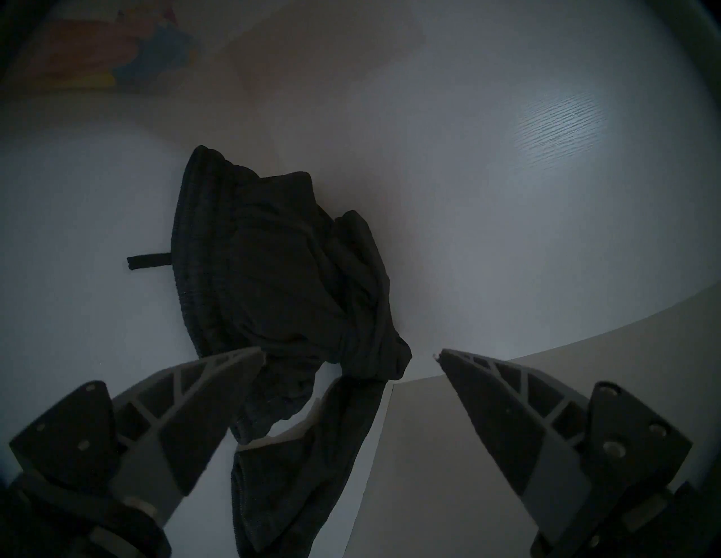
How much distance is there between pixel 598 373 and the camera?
30.9cm

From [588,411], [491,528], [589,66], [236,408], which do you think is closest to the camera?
[588,411]

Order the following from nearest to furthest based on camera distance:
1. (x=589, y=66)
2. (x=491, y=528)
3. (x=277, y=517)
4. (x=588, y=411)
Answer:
(x=588, y=411)
(x=277, y=517)
(x=491, y=528)
(x=589, y=66)

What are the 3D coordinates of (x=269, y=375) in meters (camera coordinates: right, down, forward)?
(-0.072, 0.082, 0.219)

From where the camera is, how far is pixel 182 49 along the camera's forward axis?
0.198 metres

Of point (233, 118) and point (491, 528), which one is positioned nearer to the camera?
point (491, 528)

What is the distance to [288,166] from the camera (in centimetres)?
42.7

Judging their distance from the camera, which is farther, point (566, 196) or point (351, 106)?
point (351, 106)

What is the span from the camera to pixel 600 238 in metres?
0.326

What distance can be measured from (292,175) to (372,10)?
27.2cm

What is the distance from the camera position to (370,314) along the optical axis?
0.320 m

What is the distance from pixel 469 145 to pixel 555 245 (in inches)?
7.09

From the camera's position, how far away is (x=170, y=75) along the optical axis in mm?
223

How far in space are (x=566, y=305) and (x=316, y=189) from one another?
0.417 meters

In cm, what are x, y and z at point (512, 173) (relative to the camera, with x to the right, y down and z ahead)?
(20.4, -13.5, 33.8)

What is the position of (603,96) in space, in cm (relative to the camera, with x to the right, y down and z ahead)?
(31.1, -22.7, 26.4)

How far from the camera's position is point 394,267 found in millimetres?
435

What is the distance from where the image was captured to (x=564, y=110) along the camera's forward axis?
289 millimetres

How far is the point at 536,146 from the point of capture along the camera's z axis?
12.50 inches

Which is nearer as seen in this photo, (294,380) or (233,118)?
(294,380)

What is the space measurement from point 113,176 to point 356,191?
0.303 m

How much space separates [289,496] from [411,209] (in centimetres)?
36.5

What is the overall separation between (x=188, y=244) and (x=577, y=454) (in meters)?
0.259
